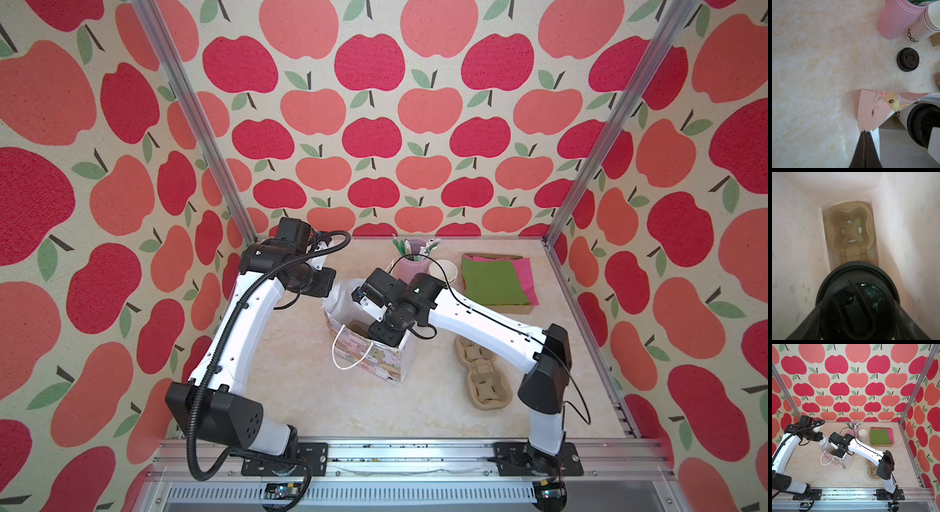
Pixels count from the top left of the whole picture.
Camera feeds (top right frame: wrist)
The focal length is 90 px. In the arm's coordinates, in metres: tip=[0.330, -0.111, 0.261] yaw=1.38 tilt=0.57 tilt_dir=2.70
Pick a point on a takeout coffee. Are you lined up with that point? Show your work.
Takeout coffee: pixel (905, 116)
Going straight down, the gripper lands at: (853, 103)
Offset right in the picture ~ 0.116 m
Offset up in the picture ~ -0.015 m
Picture right, in the arm's axes = (cos(yaw), sin(yaw)) = (cos(1.38), sin(1.38)) = (0.190, 0.982)
Picture up, in the arm's axes = (-sin(yaw), cos(yaw)) = (-0.982, 0.190)
Move = offset right * picture right + offset up * picture up = 0.116 * (0.190, 0.982) + (-0.015) * (-0.982, 0.190) = (0.037, 0.111) m
Goal = tip + move = (0.330, -0.111) + (0.037, 0.111) = (0.367, 0.000) m
Length of the move = sqrt(0.037**2 + 0.111**2) = 0.117 m
Lined up (within 0.02 m)? 0.117 >= 0.02, so no
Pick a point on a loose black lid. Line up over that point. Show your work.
Loose black lid: pixel (907, 59)
Going straight down, the gripper lands at: (853, 103)
Offset right in the picture ~ 0.207 m
Offset up in the picture ~ 0.153 m
Picture right, in the arm's axes = (cos(yaw), sin(yaw)) = (cos(1.38), sin(1.38)) = (0.190, 0.982)
Picture up, in the arm's axes = (-sin(yaw), cos(yaw)) = (-0.982, 0.190)
Move = offset right * picture right + offset up * picture up = 0.207 * (0.190, 0.982) + 0.153 * (-0.982, 0.190) = (-0.111, 0.232) m
Goal = tip + move = (0.330, -0.111) + (-0.111, 0.232) = (0.219, 0.121) m
Length of the move = sqrt((-0.111)**2 + 0.232**2) = 0.257 m
Already lined up (within 0.02 m)? 0.257 >= 0.02, so no
